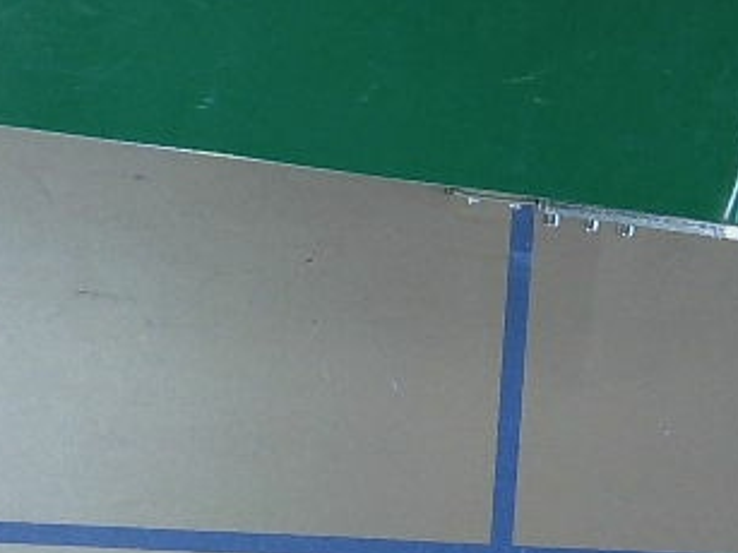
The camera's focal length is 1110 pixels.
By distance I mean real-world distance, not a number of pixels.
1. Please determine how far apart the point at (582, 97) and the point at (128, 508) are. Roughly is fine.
About 27 cm apart.
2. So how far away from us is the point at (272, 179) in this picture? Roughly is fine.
I'd say 49 cm.
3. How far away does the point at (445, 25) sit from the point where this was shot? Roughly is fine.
Looks like 41 cm.
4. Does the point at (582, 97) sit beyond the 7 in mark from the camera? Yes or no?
yes
